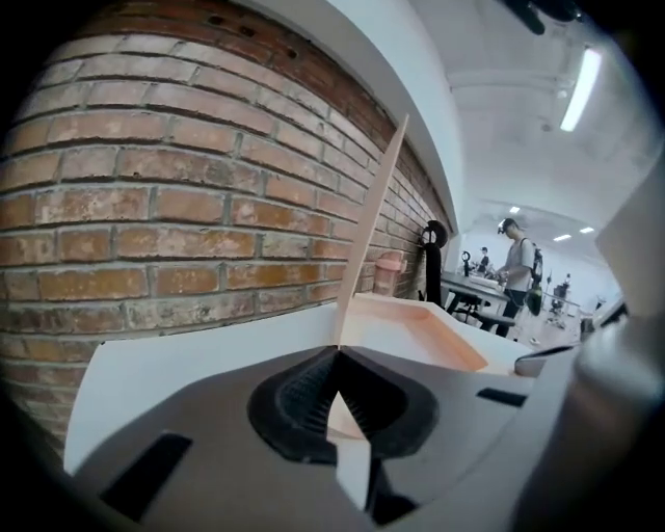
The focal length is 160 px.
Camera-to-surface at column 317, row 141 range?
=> ~0.302 meters
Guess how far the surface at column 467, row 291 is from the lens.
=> ~1.135 meters
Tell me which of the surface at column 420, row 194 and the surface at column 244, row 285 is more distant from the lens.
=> The surface at column 420, row 194
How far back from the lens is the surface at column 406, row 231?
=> ~0.774 meters
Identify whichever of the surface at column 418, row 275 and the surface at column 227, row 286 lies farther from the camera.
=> The surface at column 418, row 275
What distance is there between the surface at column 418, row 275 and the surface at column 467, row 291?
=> ~0.535 meters
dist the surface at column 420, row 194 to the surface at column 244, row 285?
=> ~1.008 meters
